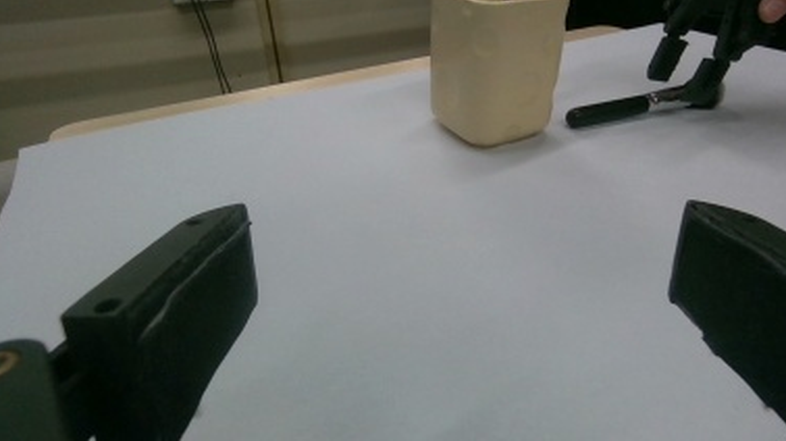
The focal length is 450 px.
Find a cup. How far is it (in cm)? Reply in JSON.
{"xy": [495, 34], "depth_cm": 29.8}
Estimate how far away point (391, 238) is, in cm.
26.2
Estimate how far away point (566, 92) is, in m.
0.451
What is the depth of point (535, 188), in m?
0.306
